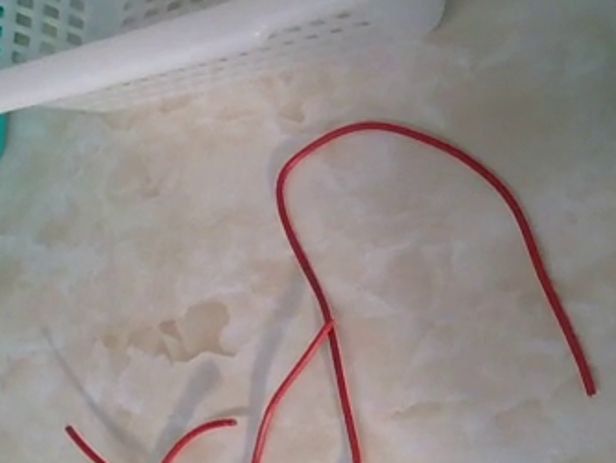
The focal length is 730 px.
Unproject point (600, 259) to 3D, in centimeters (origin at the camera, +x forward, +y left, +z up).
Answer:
(25.7, -10.5, -1.0)

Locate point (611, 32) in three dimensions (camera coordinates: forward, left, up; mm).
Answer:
(272, -116, 76)

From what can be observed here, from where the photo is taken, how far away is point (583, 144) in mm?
268

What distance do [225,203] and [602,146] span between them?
0.553 ft

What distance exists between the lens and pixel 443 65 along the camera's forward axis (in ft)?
0.996

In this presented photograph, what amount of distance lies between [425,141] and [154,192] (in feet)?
0.474

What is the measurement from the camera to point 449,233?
287 mm

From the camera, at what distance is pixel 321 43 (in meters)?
0.296

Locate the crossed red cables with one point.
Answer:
[342, 403]

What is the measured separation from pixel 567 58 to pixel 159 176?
0.201 meters

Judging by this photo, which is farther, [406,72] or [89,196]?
[89,196]

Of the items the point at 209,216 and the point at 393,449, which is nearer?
the point at 393,449

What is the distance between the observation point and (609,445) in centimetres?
24.3

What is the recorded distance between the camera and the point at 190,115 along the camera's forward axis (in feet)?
1.204

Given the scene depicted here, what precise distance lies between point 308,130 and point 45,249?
168mm

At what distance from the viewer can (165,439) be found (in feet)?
1.095

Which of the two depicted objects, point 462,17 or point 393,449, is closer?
point 393,449

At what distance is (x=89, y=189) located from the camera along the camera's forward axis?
1.282 ft
